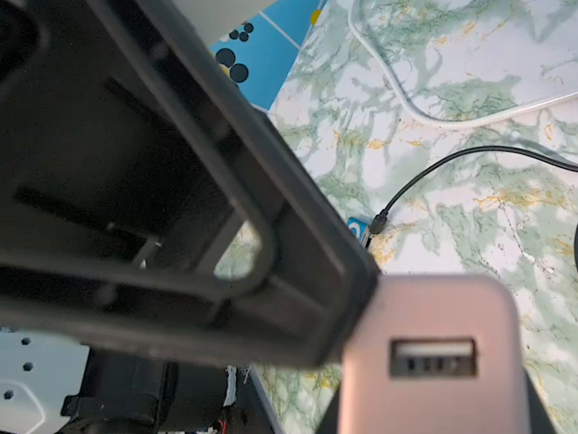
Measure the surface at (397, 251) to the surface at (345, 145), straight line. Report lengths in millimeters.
144 mm

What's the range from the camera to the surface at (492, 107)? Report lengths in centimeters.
33.5 cm

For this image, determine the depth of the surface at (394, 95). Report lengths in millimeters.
441 mm

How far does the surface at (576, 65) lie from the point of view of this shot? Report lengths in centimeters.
28.0 cm

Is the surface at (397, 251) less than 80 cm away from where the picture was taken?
yep

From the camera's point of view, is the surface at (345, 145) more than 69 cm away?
nope

